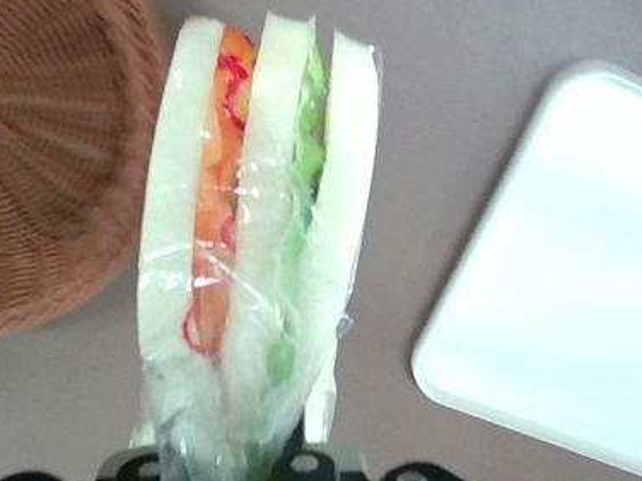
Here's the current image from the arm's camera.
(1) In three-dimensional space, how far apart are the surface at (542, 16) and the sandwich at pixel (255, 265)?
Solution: Best guess: 35.3 cm.
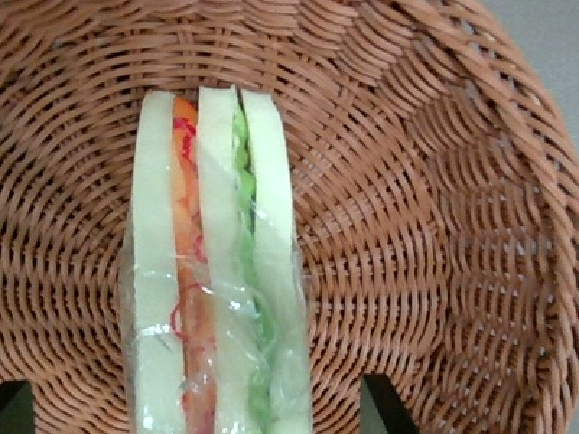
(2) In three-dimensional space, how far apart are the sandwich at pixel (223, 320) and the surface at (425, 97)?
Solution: Best guess: 10.8 cm.
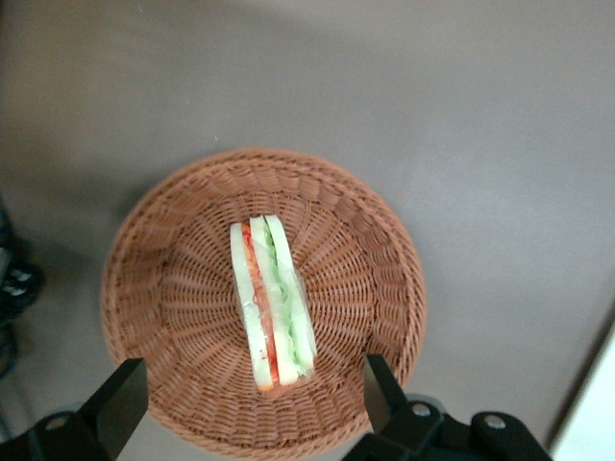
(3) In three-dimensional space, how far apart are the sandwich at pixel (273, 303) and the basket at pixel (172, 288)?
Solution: Best guess: 13.5 cm.
